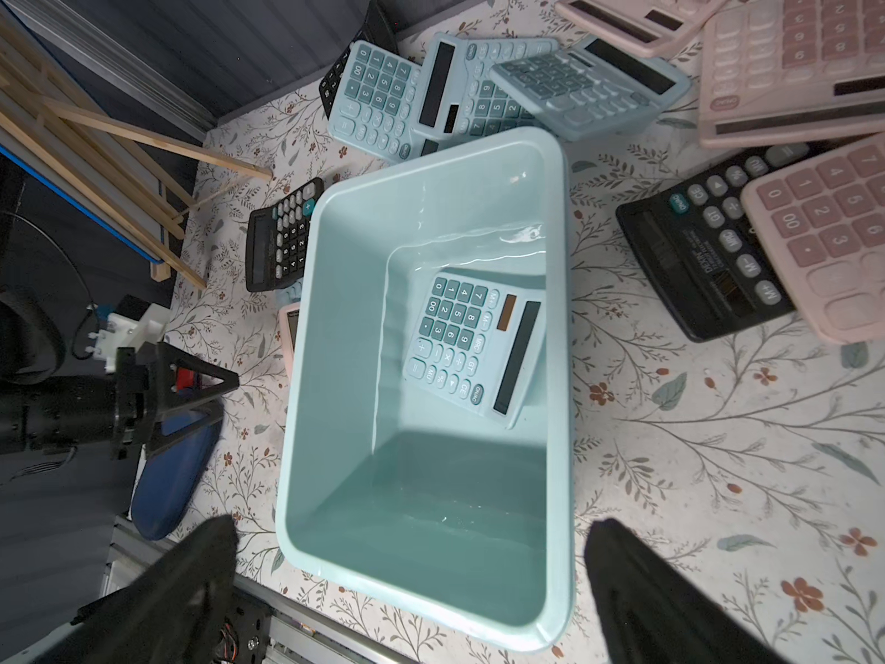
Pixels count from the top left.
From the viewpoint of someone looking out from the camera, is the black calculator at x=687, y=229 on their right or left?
right
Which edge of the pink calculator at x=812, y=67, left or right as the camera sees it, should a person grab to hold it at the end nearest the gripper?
left
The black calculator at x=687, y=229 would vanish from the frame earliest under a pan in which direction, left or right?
left
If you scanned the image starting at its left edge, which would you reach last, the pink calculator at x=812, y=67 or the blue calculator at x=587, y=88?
the pink calculator
